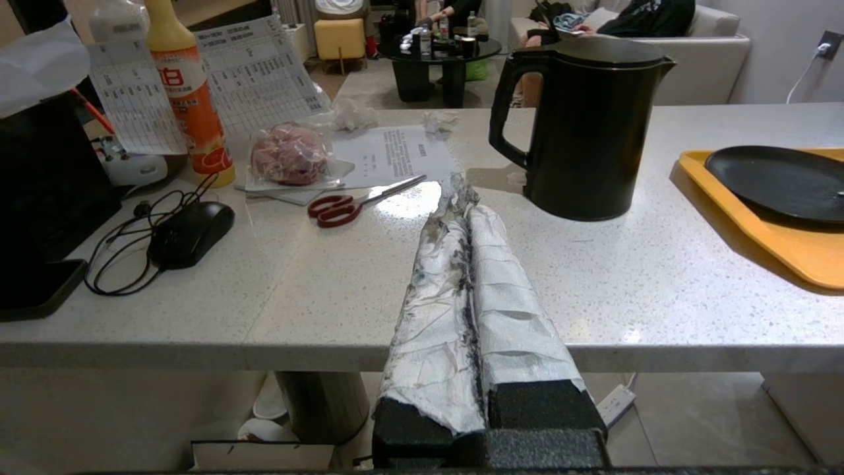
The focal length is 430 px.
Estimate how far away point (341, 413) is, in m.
1.136
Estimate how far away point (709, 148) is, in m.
0.681
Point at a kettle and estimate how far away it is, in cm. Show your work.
Position in the image: (584, 128)
Opposite edges: (543, 210), (596, 42)
Apparent size = sqrt((596 - 543)^2 + (210 - 42)^2) = 176 px
Physical size ≈ 20.0 cm
Distance = focal length * physical size / apparent size = 430 * 20.0 / 176 = 48.9 cm
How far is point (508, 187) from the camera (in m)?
0.603
